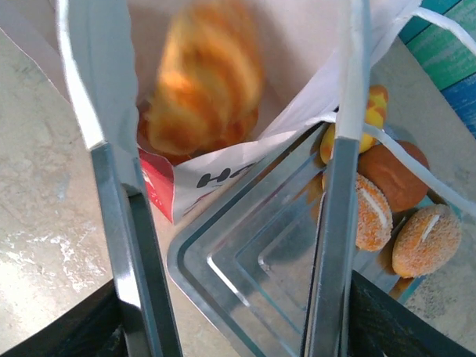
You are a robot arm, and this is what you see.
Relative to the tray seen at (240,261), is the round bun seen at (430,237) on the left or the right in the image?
right
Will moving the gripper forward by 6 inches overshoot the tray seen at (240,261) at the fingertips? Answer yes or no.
no
